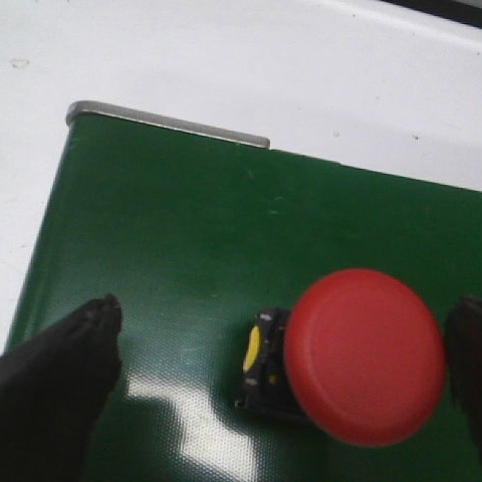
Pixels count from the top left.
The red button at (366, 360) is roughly 3.7 centimeters across.
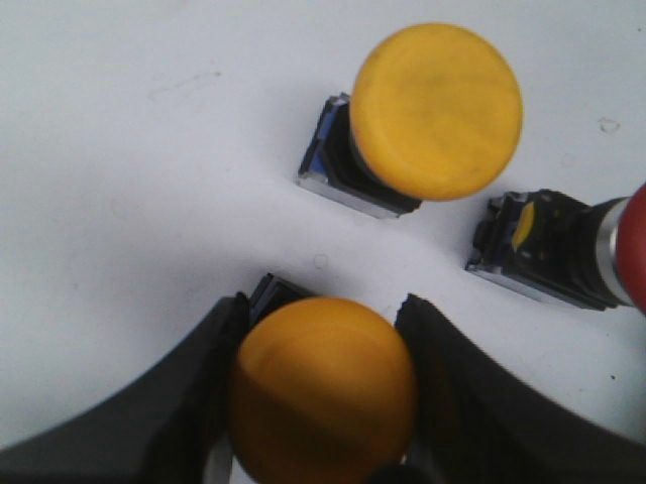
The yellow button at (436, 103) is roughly 3.7 centimeters across.
